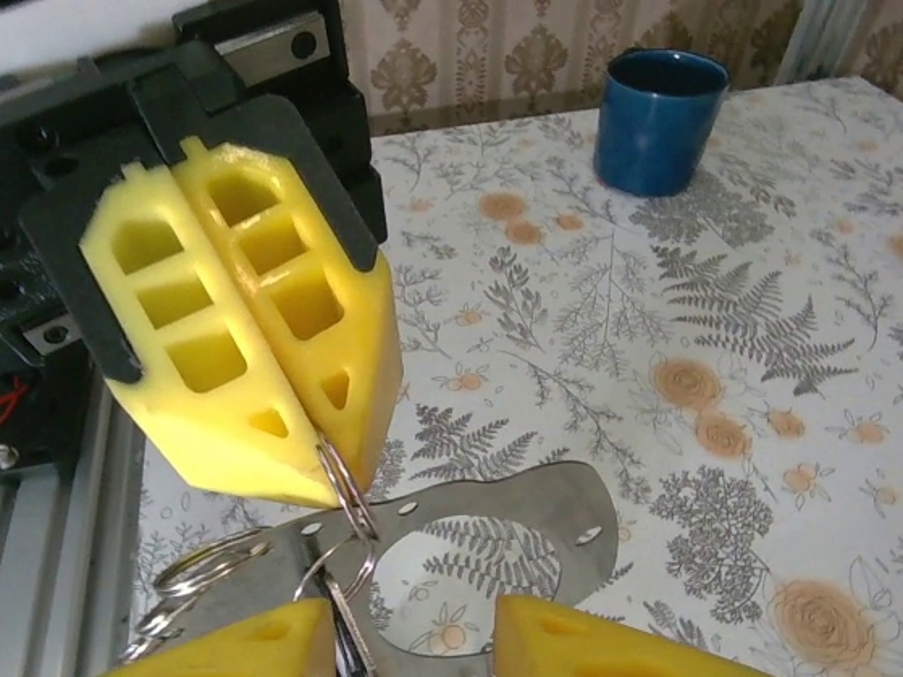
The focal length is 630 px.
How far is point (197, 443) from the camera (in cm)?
10.0
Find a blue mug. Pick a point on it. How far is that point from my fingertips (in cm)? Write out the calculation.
Where the fingertips would meet: at (414, 627), depth ≈ 9.3 cm
Blue mug: at (663, 100), depth ≈ 44.6 cm
Ahead = object depth − fingertip depth = 44.6 − 9.3 = 35.3 cm
Right of the fingertips ≈ 18.2 cm
Down from the fingertips ≈ -24.0 cm
Total distance = √(ahead² + right² + down²) = √(35.3² + 18.2² + (-24.0)²) = 46.4 cm
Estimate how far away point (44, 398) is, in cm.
37.3
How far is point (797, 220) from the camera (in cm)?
48.6
